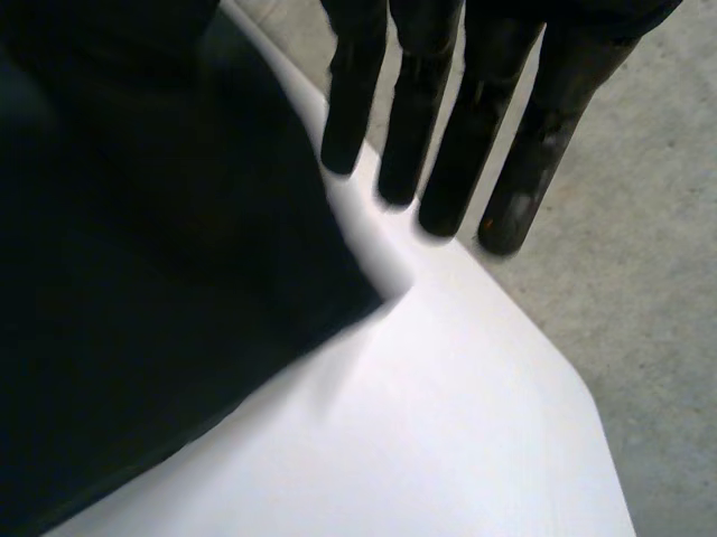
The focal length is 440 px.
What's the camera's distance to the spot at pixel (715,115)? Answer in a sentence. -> Its depth is about 53.6 cm.
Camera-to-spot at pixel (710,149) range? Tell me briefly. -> 55.2 cm, roughly.
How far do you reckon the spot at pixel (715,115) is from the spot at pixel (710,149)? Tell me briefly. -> approx 4.1 cm
